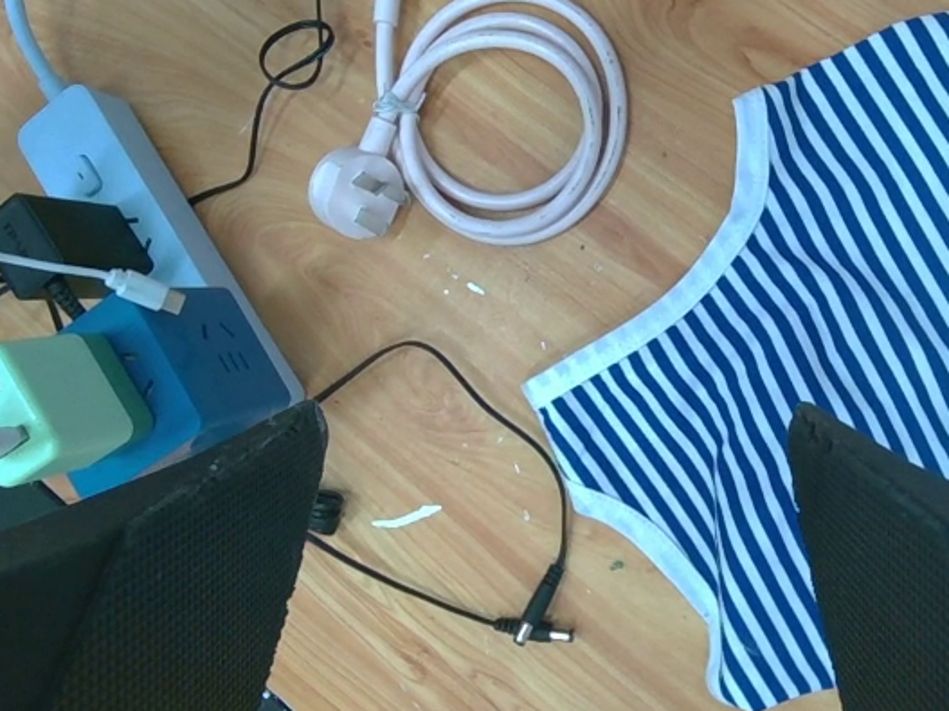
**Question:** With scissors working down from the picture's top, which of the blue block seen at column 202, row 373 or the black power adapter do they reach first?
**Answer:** the black power adapter

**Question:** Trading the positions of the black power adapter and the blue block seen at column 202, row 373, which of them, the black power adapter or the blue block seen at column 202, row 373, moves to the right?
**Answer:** the black power adapter

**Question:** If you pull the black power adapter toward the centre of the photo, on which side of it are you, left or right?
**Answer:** right

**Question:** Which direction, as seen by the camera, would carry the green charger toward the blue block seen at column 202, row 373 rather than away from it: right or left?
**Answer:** right

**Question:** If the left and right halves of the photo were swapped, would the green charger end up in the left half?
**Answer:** no

